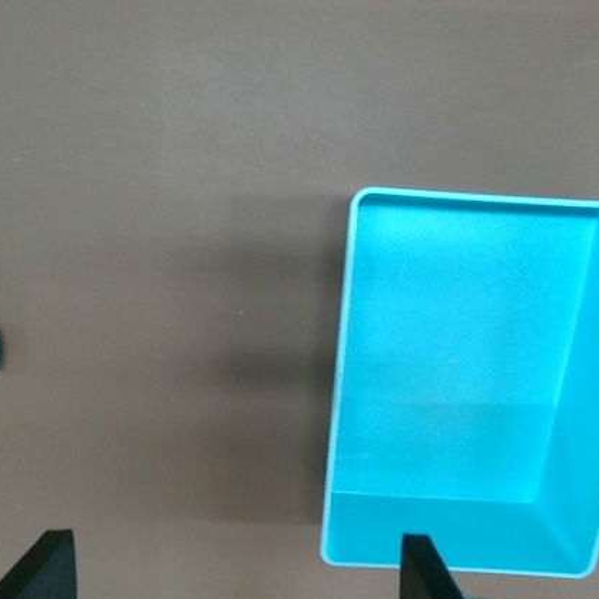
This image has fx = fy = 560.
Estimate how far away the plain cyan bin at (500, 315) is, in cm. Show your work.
True span ≈ 32.8 cm
Edges: (488, 571), (521, 198)
Apparent span = √((521 − 488)² + (571 − 198)²) = 374 px
Distance = focal length × true span / apparent span = 560 × 32.8 / 374 = 49.1 cm
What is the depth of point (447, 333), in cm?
52.2
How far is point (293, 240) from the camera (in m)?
0.498
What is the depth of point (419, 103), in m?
0.461
